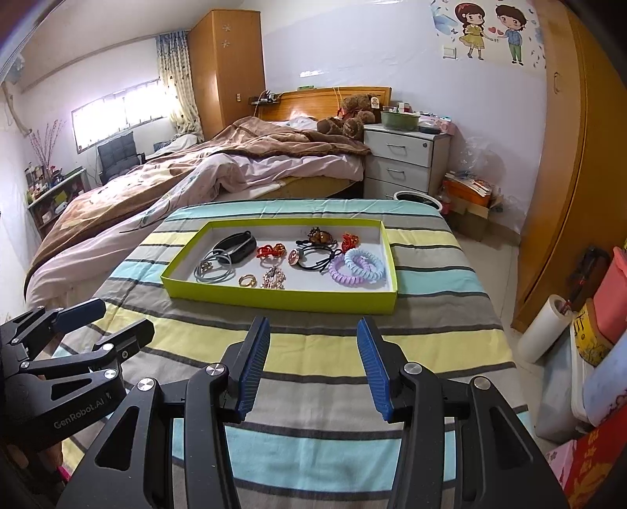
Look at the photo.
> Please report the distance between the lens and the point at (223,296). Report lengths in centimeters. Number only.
25.6
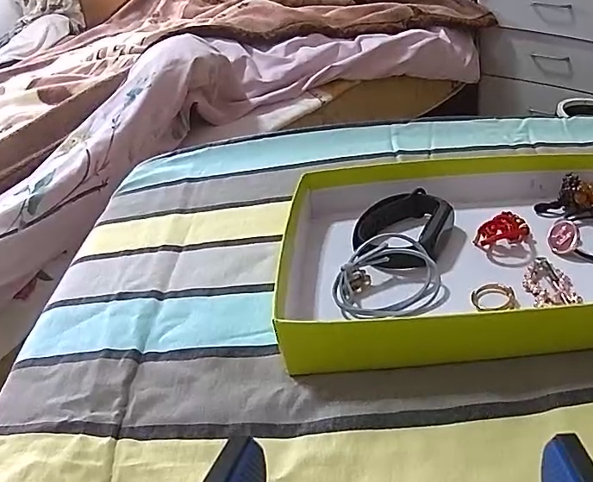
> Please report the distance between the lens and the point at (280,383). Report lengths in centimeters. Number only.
24.6
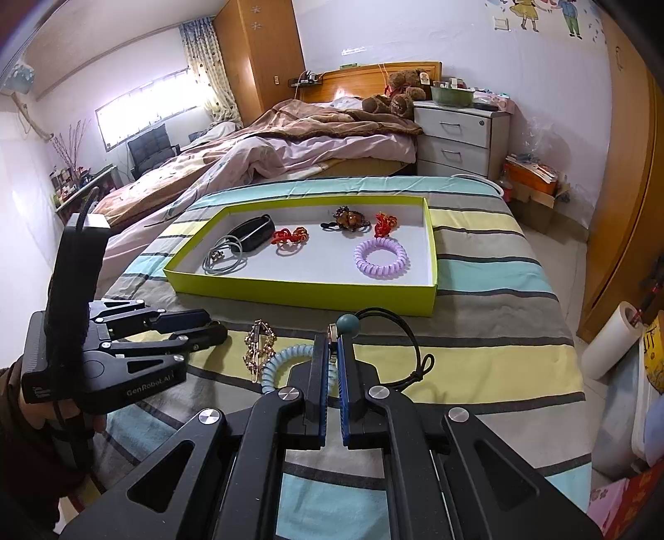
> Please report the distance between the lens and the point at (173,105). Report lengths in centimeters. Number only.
195.1
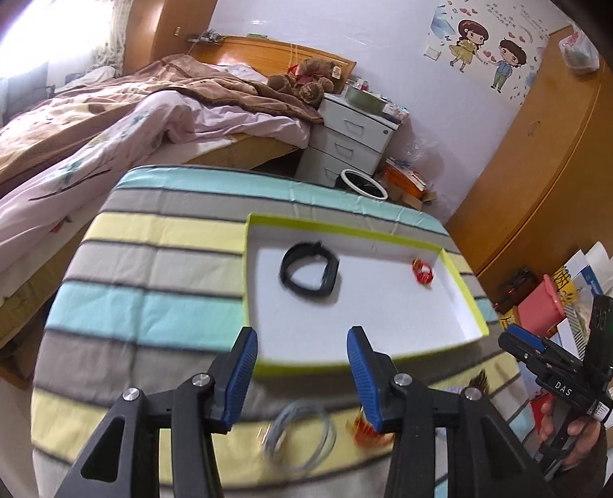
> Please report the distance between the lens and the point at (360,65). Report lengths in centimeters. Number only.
126.1
